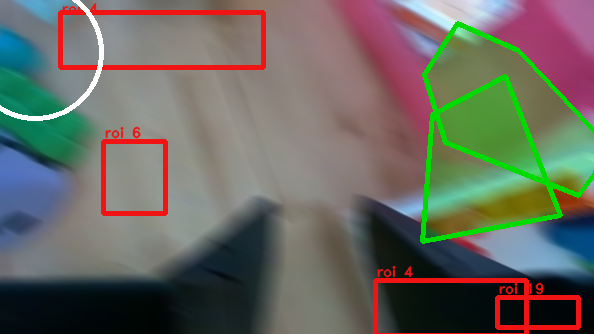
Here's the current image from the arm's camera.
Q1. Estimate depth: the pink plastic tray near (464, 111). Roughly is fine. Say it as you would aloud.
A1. twenty-six centimetres

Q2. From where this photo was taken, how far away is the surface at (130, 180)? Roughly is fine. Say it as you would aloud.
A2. twenty-six centimetres

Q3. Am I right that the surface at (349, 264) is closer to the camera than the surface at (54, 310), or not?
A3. no

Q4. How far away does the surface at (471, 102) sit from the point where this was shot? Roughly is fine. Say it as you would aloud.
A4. twenty-six centimetres

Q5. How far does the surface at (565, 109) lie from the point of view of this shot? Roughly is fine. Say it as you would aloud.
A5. twenty-five centimetres

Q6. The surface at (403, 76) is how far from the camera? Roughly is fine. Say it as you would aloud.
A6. twenty-three centimetres

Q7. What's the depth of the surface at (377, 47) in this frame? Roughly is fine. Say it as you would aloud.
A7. twenty-four centimetres

